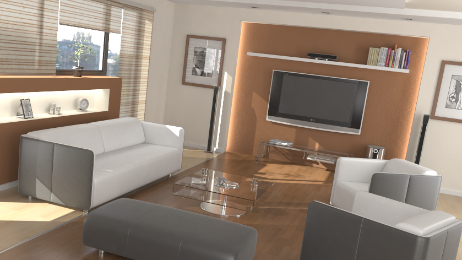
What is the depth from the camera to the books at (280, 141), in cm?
835.8
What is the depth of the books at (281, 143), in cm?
836.3
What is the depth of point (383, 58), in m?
7.685
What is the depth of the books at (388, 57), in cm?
770.7
